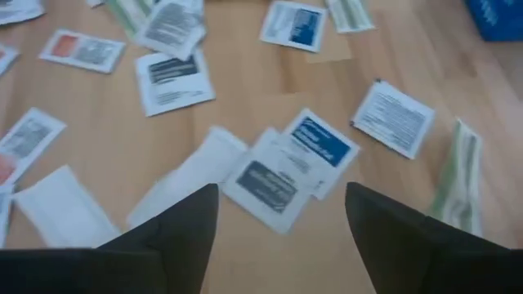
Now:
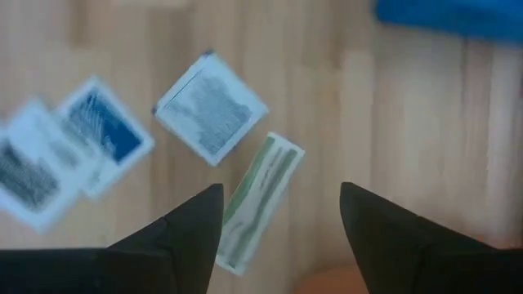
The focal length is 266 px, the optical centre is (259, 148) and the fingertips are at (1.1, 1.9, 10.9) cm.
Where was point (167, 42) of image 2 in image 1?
[347, 78]
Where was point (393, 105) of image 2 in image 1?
out of view
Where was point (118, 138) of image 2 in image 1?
[332, 147]
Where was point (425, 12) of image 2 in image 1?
out of view
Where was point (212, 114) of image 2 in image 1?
[396, 120]
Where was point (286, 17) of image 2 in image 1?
[420, 51]
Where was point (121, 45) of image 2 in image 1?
[317, 85]
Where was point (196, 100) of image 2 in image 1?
[380, 112]
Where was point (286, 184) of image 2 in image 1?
[480, 165]
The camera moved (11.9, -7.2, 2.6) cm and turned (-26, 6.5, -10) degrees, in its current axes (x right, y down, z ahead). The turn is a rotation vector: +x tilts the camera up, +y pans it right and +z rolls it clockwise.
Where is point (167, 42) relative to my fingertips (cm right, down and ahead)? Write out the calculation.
Same point in image 1: (347, 78)
Lens distortion: small
With the camera's turn undone = (347, 78) rotated by (26, -6.5, 10) degrees = (357, -54)
Disparity in x = 357 − 167 = 190 px
Pixels from centre = 357 − 259 = 98 px
Depth = (focal length × move right − pixels from centre × move ahead) / disparity = (266 × 11.9 − 98 × 2.6) / 190 = (3165.4 − 254.8) / 190 = 2910.6 / 190 = 15.3 cm
Right of the camera = (x − centre x) × depth / focal length = (167 − 259) × 15.3 / 266 = -5.3 cm
Down from the camera = (y − centre y) × depth / focal length = (42 − 148) × 15.3 / 266 = -6.1 cm
From the fingertips = (right, down, depth) − fingertips = (-5.3, -6.1, 15.3) − (1.1, 1.9, 10.9) = (-6.4, -8.0, 4.4) cm
If I closed now, would that point be between the fingertips? no
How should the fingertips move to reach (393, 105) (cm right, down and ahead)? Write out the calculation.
Same point in image 1: out of view, so can't triangulate
Depth ≈ 17.6 cm
Right of the camera = (x − centre x) × depth / focal length = (393 − 259) × 17.6 / 266 = 8.9 cm
Down from the camera = (y − centre y) × depth / focal length = (105 − 148) × 17.6 / 266 = -2.8 cm
From the fingertips = (right, down, depth) − fingertips = (8.9, -2.8, 17.6) − (1.1, 1.9, 10.9) = (7.8, -4.7, 6.7) cm
If I closed now, would that point be between the fingertips? no
